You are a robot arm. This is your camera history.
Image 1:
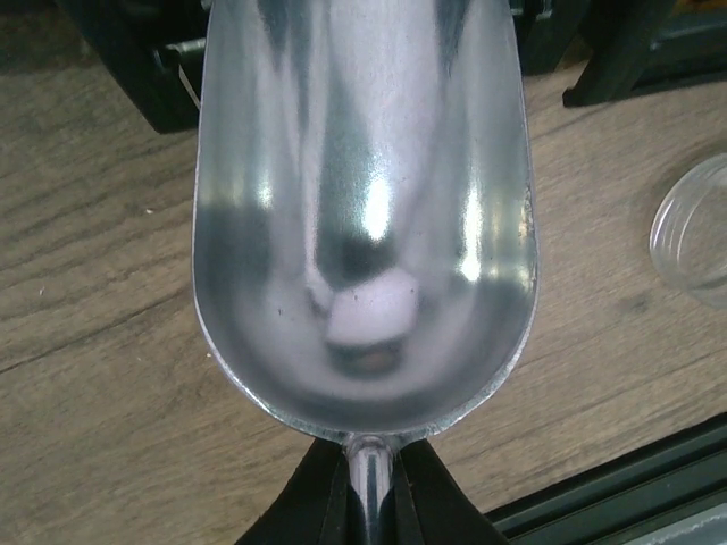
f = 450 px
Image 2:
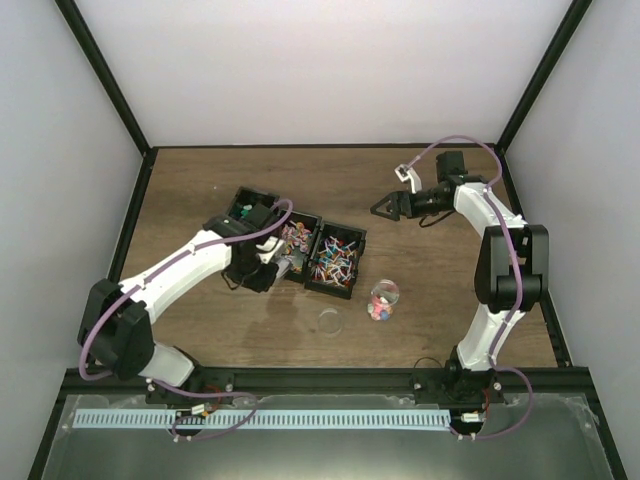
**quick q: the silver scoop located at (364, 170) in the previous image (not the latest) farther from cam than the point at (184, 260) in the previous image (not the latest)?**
No.

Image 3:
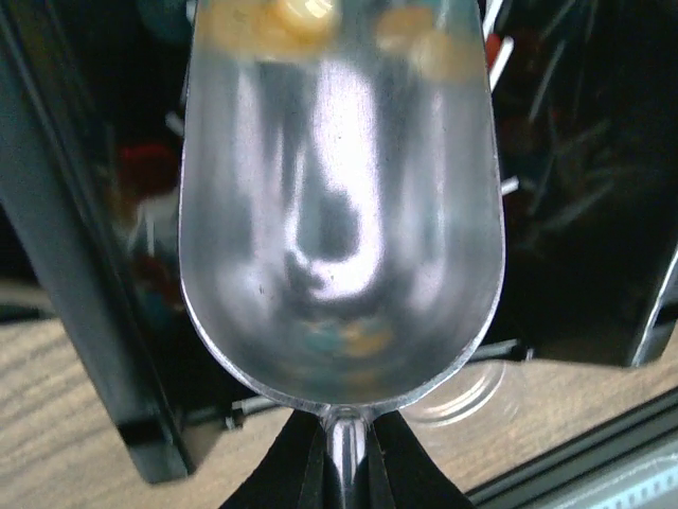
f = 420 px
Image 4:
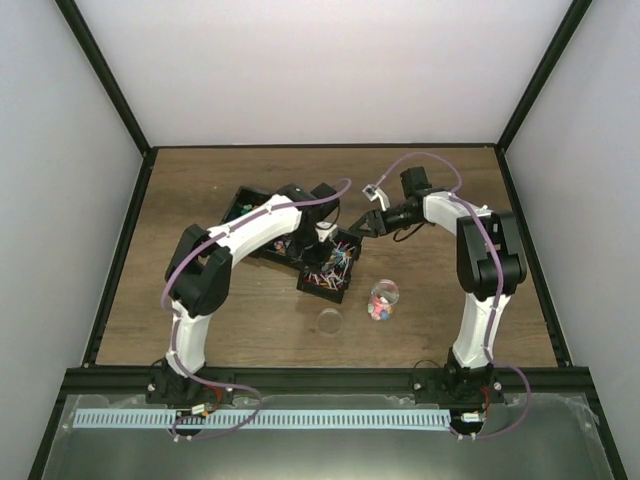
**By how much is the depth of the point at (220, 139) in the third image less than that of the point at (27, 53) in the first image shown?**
6 centimetres.

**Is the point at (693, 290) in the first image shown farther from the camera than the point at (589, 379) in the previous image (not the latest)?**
No.

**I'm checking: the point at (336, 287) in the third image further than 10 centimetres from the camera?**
No.

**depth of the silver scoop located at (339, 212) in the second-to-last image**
9 centimetres.

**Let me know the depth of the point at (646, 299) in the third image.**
10 centimetres.

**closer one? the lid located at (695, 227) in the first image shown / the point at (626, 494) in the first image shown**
The lid located at (695, 227) in the first image shown.

